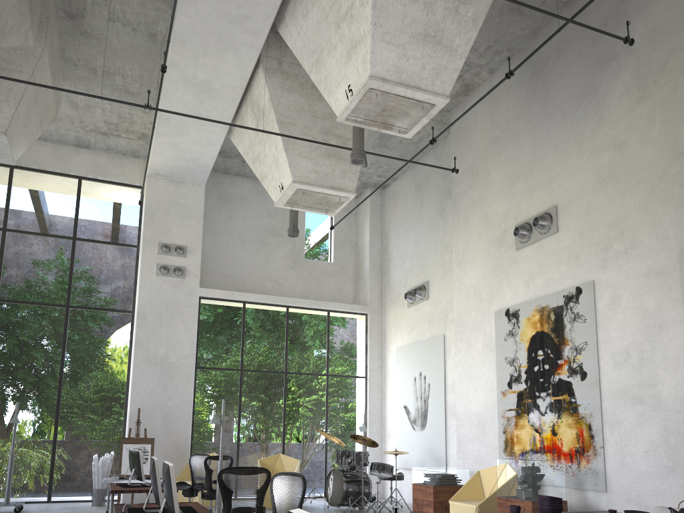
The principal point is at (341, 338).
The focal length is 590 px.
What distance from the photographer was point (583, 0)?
30.4ft

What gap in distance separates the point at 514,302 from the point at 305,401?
920 inches

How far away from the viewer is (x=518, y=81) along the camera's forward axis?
1066 cm

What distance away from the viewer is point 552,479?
136 ft

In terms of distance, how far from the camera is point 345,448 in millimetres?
35040

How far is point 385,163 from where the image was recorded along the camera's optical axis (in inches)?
598

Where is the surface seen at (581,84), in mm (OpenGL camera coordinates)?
(3744, 3965, -9173)

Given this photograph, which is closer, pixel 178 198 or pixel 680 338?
pixel 680 338

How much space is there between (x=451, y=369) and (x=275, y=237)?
642cm

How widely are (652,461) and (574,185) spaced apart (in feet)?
14.1

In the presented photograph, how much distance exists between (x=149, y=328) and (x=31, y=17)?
710 cm

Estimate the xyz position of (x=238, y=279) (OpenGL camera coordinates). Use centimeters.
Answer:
(-276, 156, -1561)

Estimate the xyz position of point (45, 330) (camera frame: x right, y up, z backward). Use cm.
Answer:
(-1275, 34, -2524)

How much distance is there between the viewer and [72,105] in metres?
12.8

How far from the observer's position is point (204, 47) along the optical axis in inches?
379

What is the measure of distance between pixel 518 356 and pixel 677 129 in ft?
13.5

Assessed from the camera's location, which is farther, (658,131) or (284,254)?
(284,254)

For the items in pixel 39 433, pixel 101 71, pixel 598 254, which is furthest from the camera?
pixel 39 433

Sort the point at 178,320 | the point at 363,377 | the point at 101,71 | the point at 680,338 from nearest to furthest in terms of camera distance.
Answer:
the point at 680,338 → the point at 101,71 → the point at 178,320 → the point at 363,377

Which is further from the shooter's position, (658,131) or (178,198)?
(178,198)

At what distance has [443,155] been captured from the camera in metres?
13.8

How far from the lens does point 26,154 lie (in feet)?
46.3

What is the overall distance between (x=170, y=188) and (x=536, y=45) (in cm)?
884
